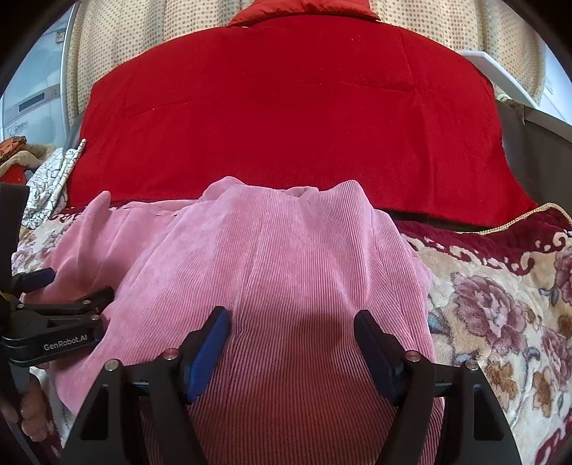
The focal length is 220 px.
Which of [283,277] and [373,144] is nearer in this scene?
[283,277]

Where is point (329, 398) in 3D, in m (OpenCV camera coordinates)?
(0.018, 0.068, 0.085)

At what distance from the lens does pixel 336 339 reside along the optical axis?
4.35 inches

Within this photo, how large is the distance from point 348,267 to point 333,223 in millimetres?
42

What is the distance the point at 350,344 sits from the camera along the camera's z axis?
0.107 m

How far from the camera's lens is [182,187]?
38.8cm

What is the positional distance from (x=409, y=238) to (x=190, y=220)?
0.272 metres

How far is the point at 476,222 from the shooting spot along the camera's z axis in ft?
1.038

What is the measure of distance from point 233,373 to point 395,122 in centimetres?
43.7

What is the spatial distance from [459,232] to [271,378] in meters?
0.402

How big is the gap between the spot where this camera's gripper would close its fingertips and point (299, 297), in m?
0.010

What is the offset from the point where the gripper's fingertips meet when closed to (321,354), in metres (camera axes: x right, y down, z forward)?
(0.015, 0.017, -0.024)

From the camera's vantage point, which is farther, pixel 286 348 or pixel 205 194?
pixel 205 194

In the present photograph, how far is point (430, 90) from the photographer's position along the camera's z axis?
0.991ft

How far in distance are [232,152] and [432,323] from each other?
1.330 feet

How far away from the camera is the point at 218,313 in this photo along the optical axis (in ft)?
0.341

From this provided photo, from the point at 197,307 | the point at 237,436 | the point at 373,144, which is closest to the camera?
the point at 237,436

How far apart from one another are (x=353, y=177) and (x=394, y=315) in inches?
10.86

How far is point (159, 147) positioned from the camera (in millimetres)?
386

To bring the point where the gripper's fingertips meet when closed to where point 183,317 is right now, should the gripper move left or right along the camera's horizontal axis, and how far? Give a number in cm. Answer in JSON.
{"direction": "left", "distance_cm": 6.1}

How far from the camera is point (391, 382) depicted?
6.3cm

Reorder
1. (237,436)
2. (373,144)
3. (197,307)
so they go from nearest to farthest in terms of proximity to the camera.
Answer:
(237,436) → (197,307) → (373,144)

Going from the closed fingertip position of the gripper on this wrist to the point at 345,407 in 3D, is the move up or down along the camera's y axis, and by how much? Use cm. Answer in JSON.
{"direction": "down", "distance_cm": 3.5}

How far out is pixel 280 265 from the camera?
14.5cm

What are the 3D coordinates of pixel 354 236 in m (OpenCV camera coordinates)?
(0.049, -0.012, 0.164)

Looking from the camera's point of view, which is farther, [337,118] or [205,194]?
[337,118]

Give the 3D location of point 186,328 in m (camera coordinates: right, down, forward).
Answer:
(-0.057, 0.042, 0.106)
